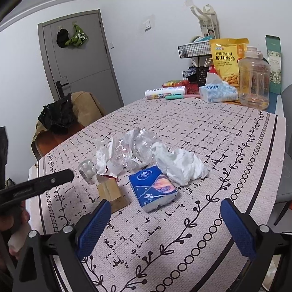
I need the width of the white crumpled tissue at x=181, y=166. -> About 51 mm.
The white crumpled tissue at x=181, y=166, length end to end? -> About 82 mm.
How much distance separates the camera from the yellow snack bag at x=226, y=60? -> About 497 mm.
between the roll at x=165, y=92 and the blister pack at x=87, y=171 which is further from camera -> The roll.
